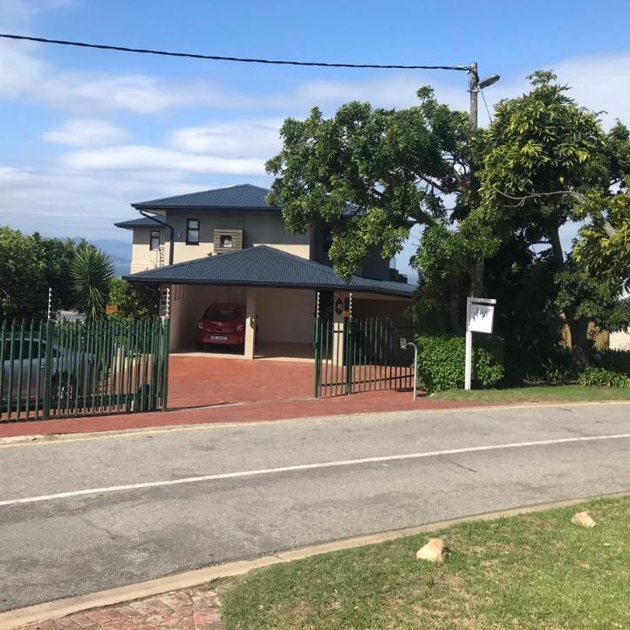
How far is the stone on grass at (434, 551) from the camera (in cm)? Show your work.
Opposite edges: (415, 552), (448, 552)
Physical span: about 26.9 cm
Span in pixels = 448 - 415 = 33 px
Focal length: about 790 px
Distance from the camera = focal length * physical span / span in pixels = 790 * 26.9 / 33 = 644.0 cm
